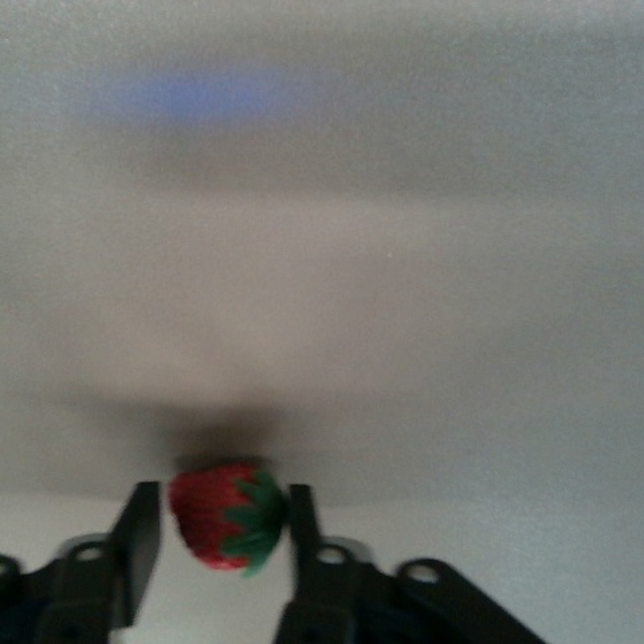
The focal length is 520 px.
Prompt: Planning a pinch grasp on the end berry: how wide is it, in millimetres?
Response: A grasp on the end berry requires a jaw opening of about 30 mm.

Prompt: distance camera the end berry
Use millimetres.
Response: From where the picture was taken, the end berry is about 140 mm away.

